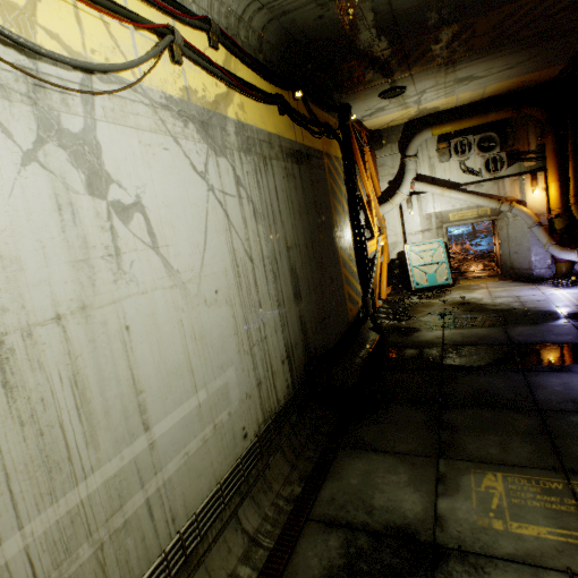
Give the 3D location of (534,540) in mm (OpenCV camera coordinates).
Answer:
(2574, 2627, 4025)

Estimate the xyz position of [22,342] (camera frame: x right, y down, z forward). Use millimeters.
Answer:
(-1827, 361, 2457)

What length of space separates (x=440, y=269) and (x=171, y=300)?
13.9m

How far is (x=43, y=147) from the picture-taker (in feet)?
8.72

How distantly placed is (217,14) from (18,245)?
14.8 feet

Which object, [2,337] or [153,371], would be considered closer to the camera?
[2,337]

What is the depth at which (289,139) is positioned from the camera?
706cm

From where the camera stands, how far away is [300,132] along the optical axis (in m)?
7.67

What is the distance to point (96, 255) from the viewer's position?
9.89ft

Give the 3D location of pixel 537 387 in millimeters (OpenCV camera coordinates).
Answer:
(4554, 1776, 6873)

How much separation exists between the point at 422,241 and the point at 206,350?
1341cm

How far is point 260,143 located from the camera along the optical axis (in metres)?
5.90

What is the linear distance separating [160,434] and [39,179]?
2.46 m

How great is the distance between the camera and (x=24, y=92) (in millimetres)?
2553

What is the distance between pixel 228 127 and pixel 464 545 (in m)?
5.83

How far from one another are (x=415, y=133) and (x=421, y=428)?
12563 millimetres

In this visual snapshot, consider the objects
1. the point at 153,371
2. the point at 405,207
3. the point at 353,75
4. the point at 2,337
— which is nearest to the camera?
the point at 2,337

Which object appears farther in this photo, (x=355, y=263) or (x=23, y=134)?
(x=355, y=263)

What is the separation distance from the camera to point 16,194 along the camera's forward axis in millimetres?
2470

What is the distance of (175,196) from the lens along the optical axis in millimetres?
3942

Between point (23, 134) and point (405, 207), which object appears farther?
point (405, 207)

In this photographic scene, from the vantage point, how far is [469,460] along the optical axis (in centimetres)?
532

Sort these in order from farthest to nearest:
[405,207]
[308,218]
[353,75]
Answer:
[405,207]
[353,75]
[308,218]
